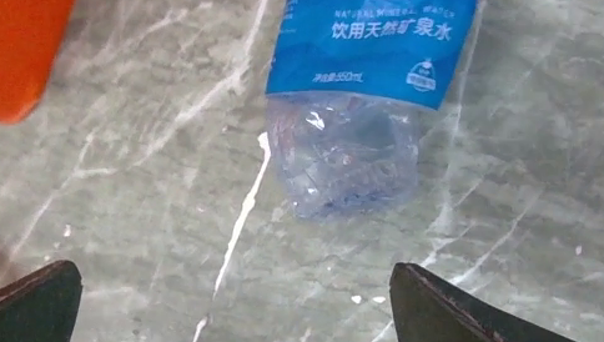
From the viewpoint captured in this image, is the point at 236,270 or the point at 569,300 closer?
the point at 569,300

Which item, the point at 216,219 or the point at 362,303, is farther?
the point at 216,219

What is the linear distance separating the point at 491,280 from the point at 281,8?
0.168 metres

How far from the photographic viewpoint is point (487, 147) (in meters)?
0.252

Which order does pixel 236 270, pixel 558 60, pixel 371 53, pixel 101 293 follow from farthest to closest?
pixel 101 293 → pixel 236 270 → pixel 558 60 → pixel 371 53

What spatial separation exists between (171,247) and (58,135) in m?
0.103

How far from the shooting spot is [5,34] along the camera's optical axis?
0.285 metres

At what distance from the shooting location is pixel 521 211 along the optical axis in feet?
0.805

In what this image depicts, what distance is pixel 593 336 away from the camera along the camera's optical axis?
0.762 feet

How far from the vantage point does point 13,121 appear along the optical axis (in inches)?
12.77

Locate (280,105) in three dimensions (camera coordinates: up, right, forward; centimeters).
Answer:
(3.1, -1.1, 26.0)

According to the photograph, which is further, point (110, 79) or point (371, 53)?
point (110, 79)

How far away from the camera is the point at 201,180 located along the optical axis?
11.35 inches

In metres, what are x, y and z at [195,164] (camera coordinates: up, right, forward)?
(0.004, -0.058, 0.291)

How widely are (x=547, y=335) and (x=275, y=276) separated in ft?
0.611

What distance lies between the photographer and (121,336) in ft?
0.955

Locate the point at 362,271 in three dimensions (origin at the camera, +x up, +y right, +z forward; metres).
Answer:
(-0.048, 0.028, 0.261)

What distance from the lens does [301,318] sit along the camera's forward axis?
0.265 m

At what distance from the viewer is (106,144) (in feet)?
1.007

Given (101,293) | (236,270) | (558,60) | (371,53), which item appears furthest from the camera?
(101,293)

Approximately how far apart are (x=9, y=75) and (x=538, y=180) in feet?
0.919

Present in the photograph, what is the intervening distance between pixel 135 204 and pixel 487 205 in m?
0.183

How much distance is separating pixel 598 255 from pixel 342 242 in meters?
0.109
